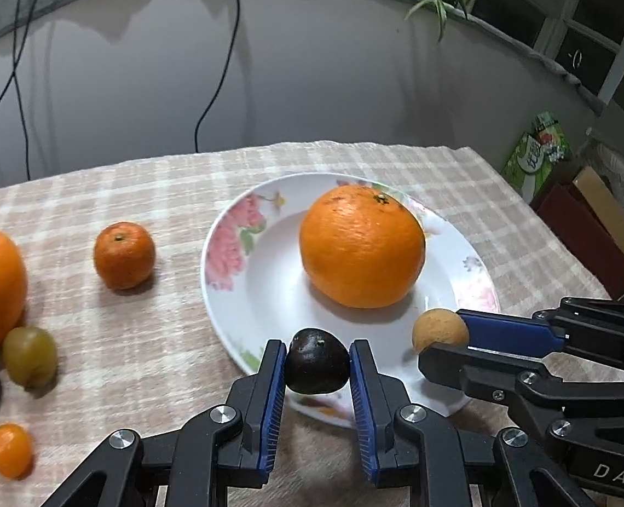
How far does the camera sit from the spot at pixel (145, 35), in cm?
29.7

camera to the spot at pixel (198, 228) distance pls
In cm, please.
22.3

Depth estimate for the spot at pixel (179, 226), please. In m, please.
0.221

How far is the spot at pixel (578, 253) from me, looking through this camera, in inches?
24.2

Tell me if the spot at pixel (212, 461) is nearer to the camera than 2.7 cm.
Nope.

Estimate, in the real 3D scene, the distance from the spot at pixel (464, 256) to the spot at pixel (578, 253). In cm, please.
66.6

